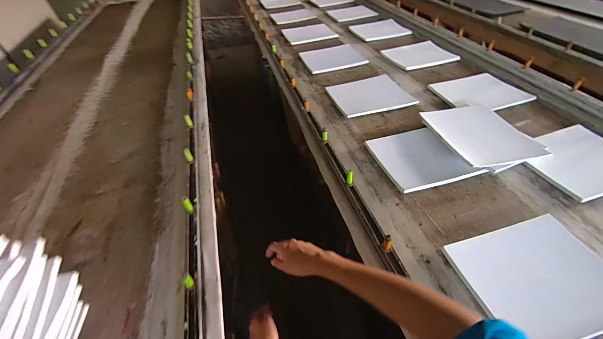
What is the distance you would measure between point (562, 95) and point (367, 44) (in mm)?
804

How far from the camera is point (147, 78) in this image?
1.26 metres

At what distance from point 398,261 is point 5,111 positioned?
5.267ft

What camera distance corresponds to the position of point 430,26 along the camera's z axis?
1414 mm

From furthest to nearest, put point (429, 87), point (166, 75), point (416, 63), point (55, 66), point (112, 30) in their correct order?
point (112, 30) > point (55, 66) > point (166, 75) > point (416, 63) > point (429, 87)

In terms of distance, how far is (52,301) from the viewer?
0.43m

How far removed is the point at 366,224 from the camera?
1.959ft

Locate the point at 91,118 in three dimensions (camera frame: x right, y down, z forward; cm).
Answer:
(-82.2, -20.0, 105.1)

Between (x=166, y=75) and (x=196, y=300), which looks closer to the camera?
(x=196, y=300)

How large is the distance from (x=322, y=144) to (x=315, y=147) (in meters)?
0.04

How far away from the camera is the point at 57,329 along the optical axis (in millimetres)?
421

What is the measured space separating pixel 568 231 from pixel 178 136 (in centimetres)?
108.3

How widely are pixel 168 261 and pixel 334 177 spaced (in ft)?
1.47

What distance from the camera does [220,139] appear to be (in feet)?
8.08

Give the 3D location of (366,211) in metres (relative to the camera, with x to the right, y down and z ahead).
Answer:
(0.148, 0.097, 0.615)

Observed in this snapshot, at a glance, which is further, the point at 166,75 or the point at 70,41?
the point at 70,41

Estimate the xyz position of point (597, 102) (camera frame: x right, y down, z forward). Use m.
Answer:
(0.938, -0.213, 0.850)

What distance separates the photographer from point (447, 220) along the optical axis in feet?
2.04

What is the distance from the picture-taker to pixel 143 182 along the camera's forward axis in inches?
30.72

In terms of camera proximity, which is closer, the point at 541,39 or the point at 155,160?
the point at 155,160

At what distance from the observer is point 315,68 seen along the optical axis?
1.20 meters

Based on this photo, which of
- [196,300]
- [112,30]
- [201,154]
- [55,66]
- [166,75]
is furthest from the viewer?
[112,30]

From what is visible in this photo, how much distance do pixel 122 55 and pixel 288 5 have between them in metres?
1.20
